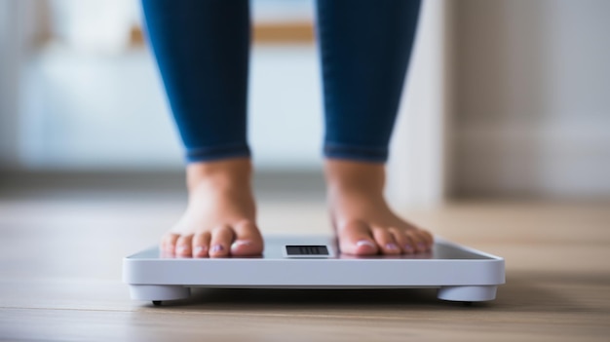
What distance is the scale platform from the camera at (cm)?
Answer: That's 93.0 centimetres.
How far into the scene is the scale foot at (468, 293), counting from the camera (cm)?
Answer: About 93.9 centimetres.
Estimate the camera's range to the surface at (375, 160). Give it in cm.
Answer: It's about 112.7 centimetres away.
The surface at (211, 158) — depth (cm)?
Answer: I'd say 111.8 centimetres.
If I'm looking through this camera, how far away is the surface at (362, 65) (cm)?
Answer: Somewhere near 109.7 centimetres.
